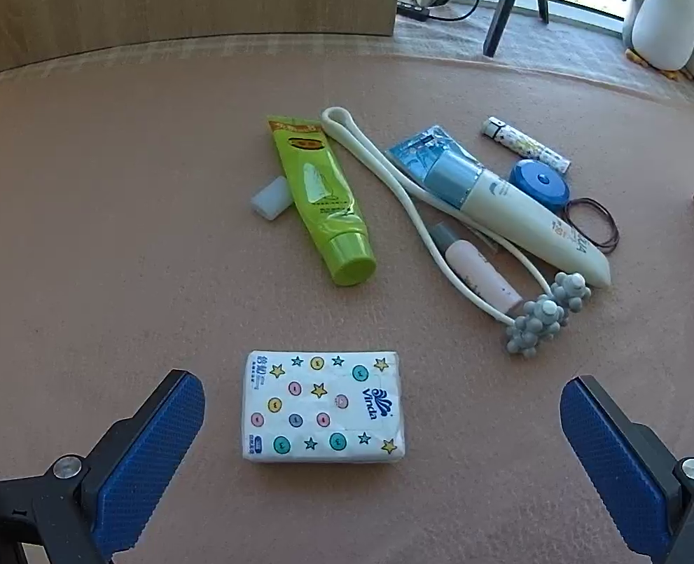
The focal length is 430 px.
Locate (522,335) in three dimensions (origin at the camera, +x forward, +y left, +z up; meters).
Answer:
(0.222, -0.095, -0.030)

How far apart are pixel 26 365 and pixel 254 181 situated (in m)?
0.205

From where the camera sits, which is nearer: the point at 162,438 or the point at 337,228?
the point at 162,438

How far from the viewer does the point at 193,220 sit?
0.278 m

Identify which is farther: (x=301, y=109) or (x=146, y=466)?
(x=301, y=109)

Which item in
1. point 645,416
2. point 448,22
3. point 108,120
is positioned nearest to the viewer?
point 645,416

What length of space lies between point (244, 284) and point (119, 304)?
83 millimetres

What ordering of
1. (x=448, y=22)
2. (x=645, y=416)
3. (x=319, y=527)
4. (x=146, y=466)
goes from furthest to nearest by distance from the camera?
1. (x=448, y=22)
2. (x=645, y=416)
3. (x=319, y=527)
4. (x=146, y=466)

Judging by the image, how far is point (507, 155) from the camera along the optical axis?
0.329 meters

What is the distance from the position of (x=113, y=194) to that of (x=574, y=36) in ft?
2.043

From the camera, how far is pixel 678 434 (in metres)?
0.208

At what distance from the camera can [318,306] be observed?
0.251 meters

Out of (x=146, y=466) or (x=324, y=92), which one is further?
(x=324, y=92)

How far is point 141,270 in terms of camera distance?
0.257 meters

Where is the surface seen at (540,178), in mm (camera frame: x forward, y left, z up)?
(297, -147, 78)

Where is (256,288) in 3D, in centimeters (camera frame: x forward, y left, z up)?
(25.5, 5.4, -0.4)

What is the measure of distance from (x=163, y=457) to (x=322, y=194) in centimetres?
21.1

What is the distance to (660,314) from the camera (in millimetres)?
256

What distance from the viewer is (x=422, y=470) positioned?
0.671ft

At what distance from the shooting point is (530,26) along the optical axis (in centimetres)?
48.6

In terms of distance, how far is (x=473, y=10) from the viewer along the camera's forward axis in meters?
0.488

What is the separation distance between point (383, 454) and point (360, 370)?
0.137 ft

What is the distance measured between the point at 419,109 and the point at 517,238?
164mm
